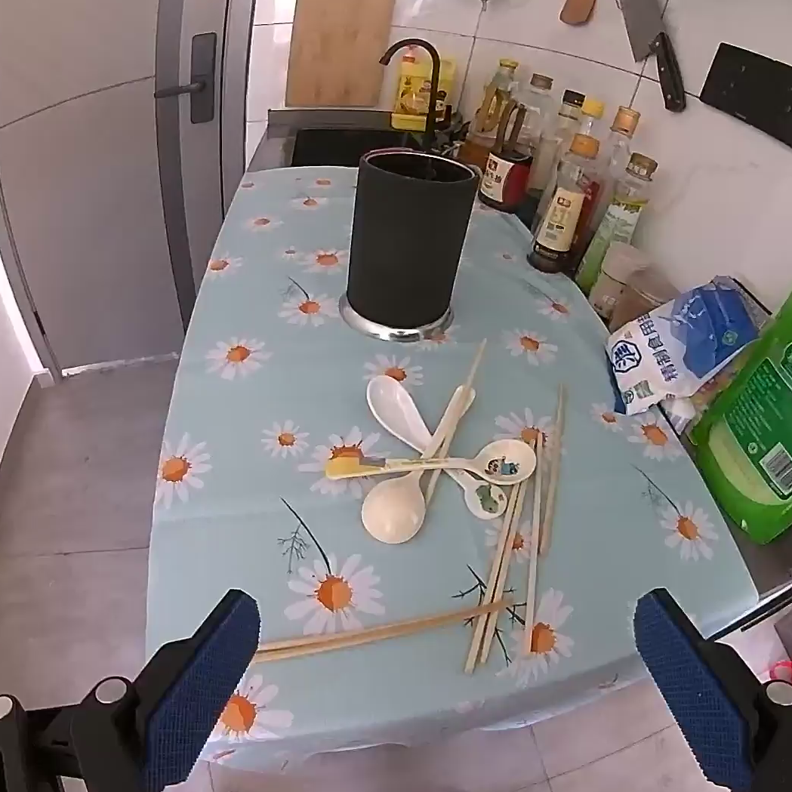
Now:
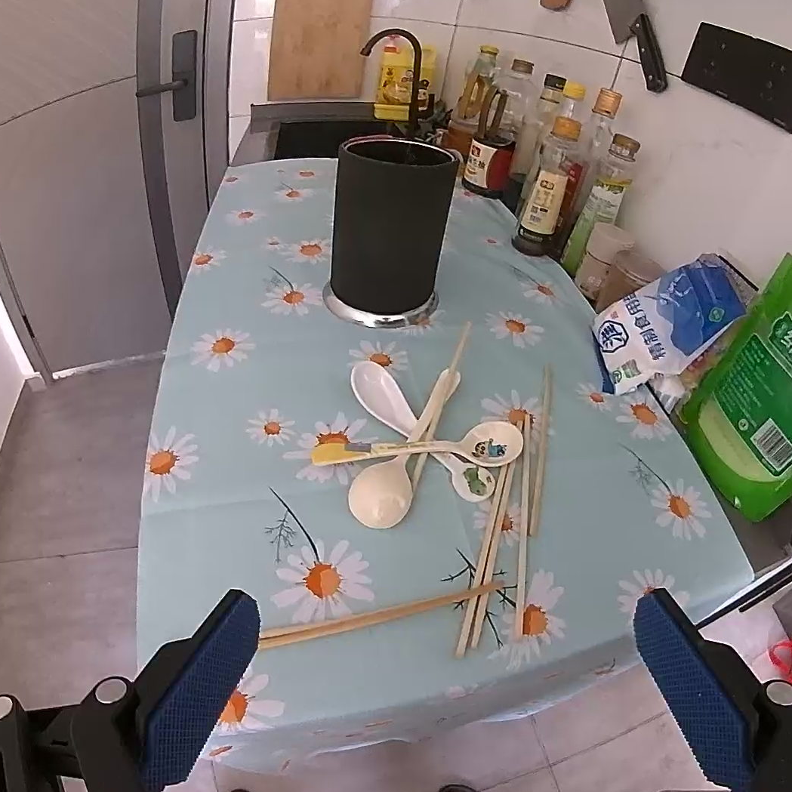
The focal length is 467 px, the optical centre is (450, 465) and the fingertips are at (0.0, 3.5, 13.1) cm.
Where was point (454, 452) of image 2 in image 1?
[468, 469]
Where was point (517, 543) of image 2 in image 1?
[527, 561]
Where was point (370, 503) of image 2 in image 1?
[383, 517]
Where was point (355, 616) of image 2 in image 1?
[366, 630]
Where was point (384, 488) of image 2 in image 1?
[397, 503]
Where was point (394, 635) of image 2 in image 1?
[404, 649]
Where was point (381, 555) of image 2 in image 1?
[393, 570]
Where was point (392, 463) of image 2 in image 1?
[405, 478]
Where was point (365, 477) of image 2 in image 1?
[378, 492]
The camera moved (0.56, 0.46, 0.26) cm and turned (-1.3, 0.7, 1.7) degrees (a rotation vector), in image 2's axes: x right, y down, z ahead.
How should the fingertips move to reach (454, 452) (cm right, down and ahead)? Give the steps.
Match in image 1: (468, 469)
Lens distortion: small
Without the rotation = (468, 469) rotated by (1.3, -0.7, -1.7) degrees = (462, 458)
Disparity in x = 462 - 454 = 8 px, too small to triangulate
Estimated depth ≈ 34.8 cm
Right of the camera = (x - centre x) * depth / focal length = (454 - 450) * 34.8 / 467 = 0.3 cm
Down from the camera = (y - centre y) * depth / focal length = (452 - 465) * 34.8 / 467 = -1.0 cm
Offset = (right, down, depth) - fingertips = (0.3, -1.0, 34.8) - (0.0, 3.5, 13.1) = (0.3, -4.5, 21.7) cm
Would closing now pinch that exact spot? no
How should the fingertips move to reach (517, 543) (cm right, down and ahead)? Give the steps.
Match in image 1: (527, 561)
Lens distortion: small
Without the rotation = (527, 561) rotated by (1.3, -0.7, -1.7) degrees = (523, 548)
Disparity in x = 523 - 517 = 6 px, too small to triangulate
Estimated depth ≈ 32.3 cm
Right of the camera = (x - centre x) * depth / focal length = (517 - 450) * 32.3 / 467 = 4.6 cm
Down from the camera = (y - centre y) * depth / focal length = (543 - 465) * 32.3 / 467 = 5.4 cm
Offset = (right, down, depth) - fingertips = (4.6, 5.4, 32.3) - (0.0, 3.5, 13.1) = (4.6, 1.9, 19.2) cm
Would closing now pinch that exact spot? no
